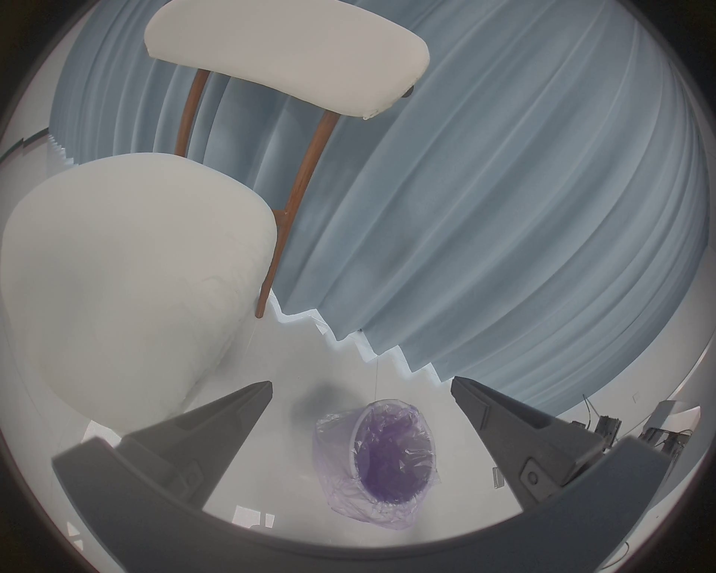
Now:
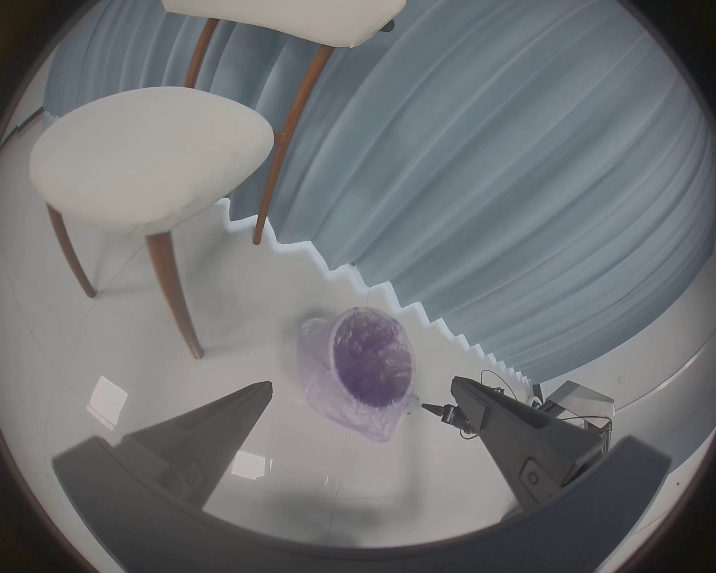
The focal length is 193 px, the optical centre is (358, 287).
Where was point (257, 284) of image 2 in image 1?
[262, 363]
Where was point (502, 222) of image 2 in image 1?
[514, 284]
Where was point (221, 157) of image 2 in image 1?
[213, 300]
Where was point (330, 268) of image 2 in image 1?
[337, 338]
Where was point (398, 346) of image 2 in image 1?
[417, 433]
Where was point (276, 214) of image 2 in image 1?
[281, 287]
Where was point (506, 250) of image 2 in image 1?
[517, 306]
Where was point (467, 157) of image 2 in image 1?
[480, 224]
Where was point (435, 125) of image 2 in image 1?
[449, 197]
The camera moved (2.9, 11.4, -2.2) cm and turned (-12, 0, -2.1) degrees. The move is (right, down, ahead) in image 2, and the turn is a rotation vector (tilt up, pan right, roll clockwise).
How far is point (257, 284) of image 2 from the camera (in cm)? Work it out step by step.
Same point in image 1: (262, 363)
Lens distortion: too large to triangulate
Estimated depth ~ 57.1 cm
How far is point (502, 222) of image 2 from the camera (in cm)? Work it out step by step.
Same point in image 1: (514, 284)
Lens distortion: too large to triangulate
Estimated depth ~ 52.0 cm
